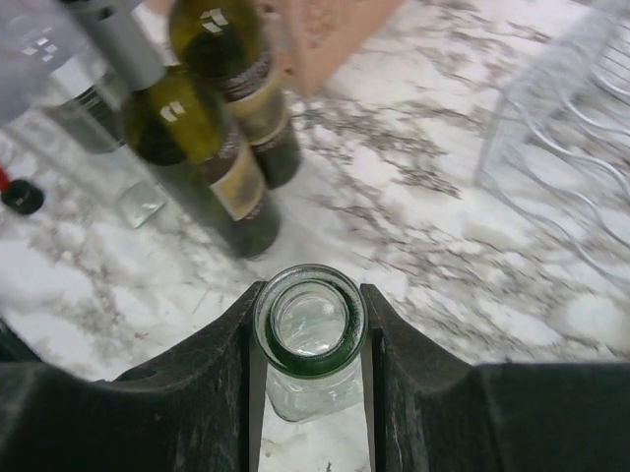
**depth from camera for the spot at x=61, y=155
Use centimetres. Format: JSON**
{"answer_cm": 53.4}

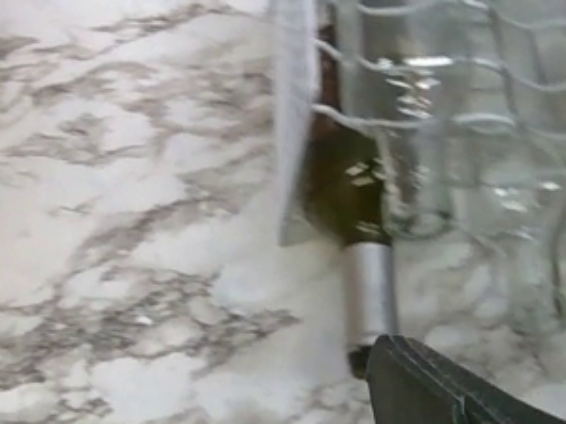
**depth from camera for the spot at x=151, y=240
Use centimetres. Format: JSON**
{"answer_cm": 49.7}

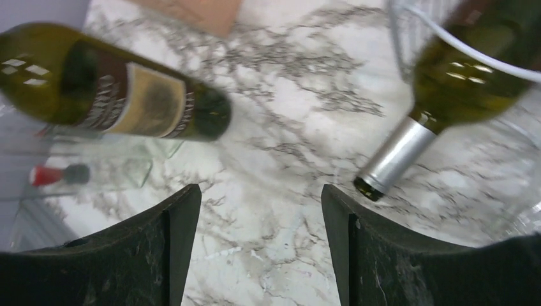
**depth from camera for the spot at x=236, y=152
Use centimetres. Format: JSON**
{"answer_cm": 34.3}

